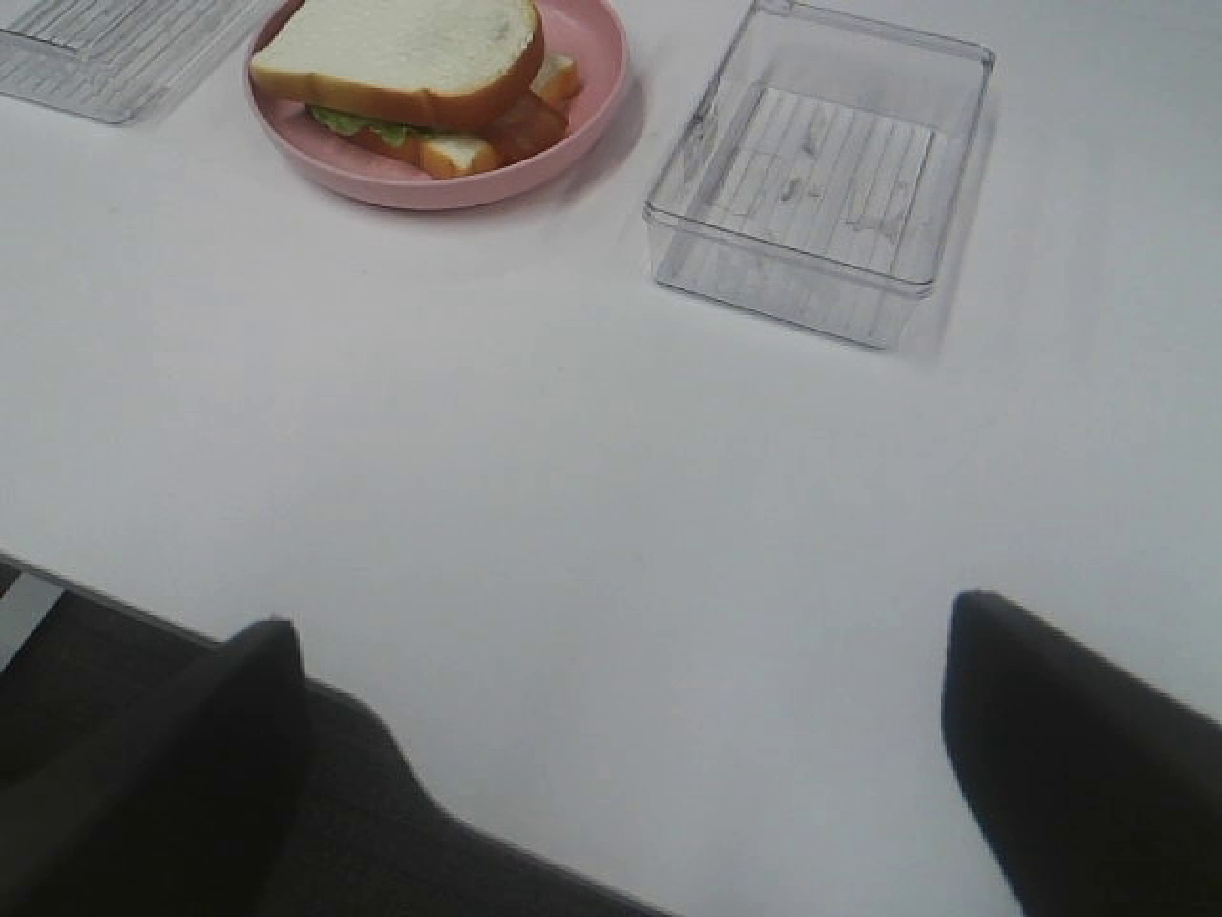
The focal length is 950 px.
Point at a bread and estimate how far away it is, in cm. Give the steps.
Pixel: (447, 65)
Endpoints: (251, 64), (541, 64)
Apparent size = 541 - 251 = 290 px
True size ~ 14.6 cm
Distance = focal length * true size / apparent size = 950 * 14.6 / 290 = 47.8 cm
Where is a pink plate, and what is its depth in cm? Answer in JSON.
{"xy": [583, 29], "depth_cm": 55.9}
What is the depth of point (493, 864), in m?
0.318
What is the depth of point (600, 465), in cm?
40.7
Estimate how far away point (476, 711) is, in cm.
34.5
